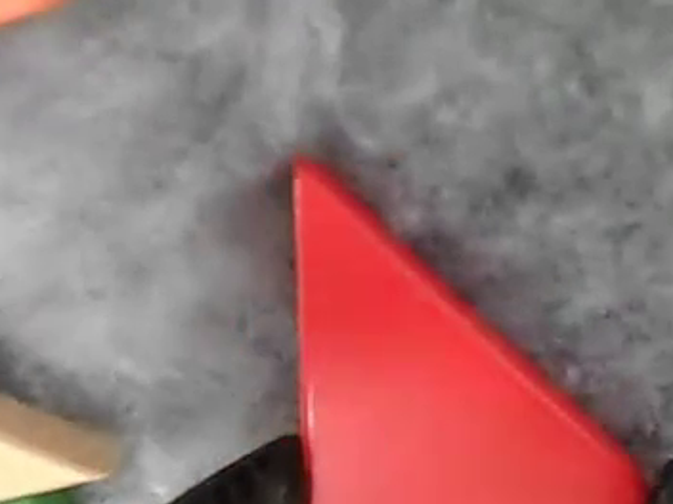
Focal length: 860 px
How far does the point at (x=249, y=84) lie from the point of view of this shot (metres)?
0.102 m

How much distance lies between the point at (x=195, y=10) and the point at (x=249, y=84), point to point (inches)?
0.4 in

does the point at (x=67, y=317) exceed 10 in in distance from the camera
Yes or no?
no

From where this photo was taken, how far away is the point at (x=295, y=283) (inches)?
4.4 in

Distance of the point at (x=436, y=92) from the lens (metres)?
0.101 m

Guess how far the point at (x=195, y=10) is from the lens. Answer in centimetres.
9.9 cm

